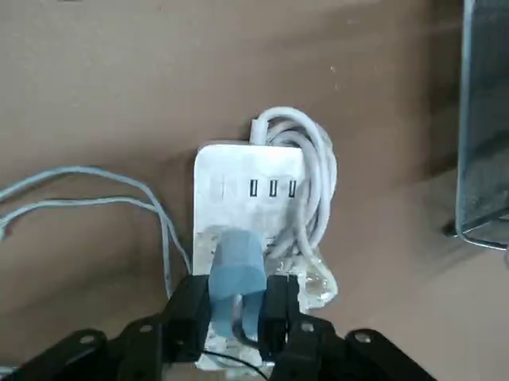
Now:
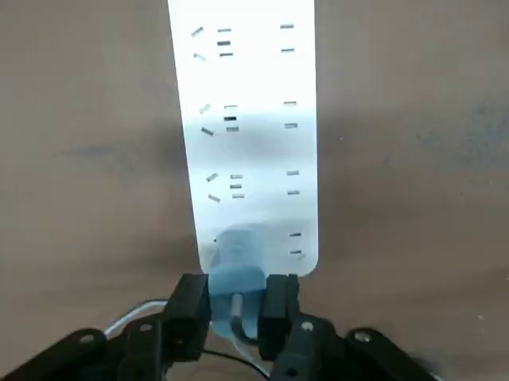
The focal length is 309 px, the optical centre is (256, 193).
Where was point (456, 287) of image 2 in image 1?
[306, 30]
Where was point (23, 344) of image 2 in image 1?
out of view
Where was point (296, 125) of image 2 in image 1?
out of view
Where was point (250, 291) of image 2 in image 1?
moved
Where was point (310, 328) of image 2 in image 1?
on the gripper
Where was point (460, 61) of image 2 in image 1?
out of view
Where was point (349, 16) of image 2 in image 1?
out of view
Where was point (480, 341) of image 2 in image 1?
[337, 98]
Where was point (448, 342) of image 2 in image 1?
[310, 101]
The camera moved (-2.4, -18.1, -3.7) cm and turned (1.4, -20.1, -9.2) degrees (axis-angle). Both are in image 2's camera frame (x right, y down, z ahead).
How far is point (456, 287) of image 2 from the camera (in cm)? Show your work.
Same point in image 1: (306, 30)
Lens distortion: small
Corrected for the turn = (306, 30) rotated by (-1.4, 20.1, 9.2) degrees = (458, 37)
Disparity in y = 37 - 287 = -250 px
Pixels from centre = 37 - 193 = -156 px
Depth = (focal length · move down - pixels from centre · move ahead) / disparity = (309 · (-18.1) - (-156) · (-3.7)) / (-250) = (-5592.9 - 577.2) / (-250) = -6170.1 / (-250) = 24.7 cm
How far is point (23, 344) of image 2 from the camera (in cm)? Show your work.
Same point in image 1: out of view, so can't triangulate
Estimated depth ≈ 25.0 cm
